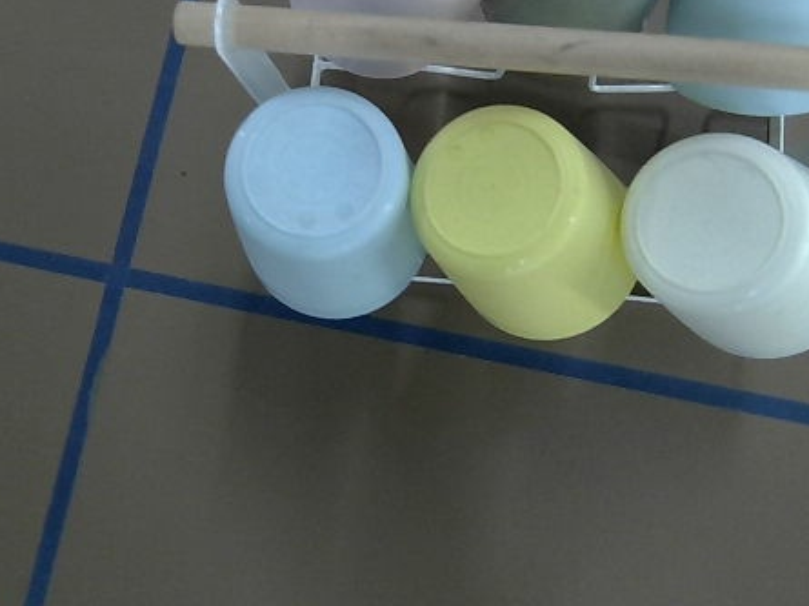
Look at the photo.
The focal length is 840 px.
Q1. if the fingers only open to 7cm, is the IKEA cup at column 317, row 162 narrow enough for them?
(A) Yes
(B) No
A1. A

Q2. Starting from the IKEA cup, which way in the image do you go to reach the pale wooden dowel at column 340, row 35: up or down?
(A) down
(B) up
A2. B

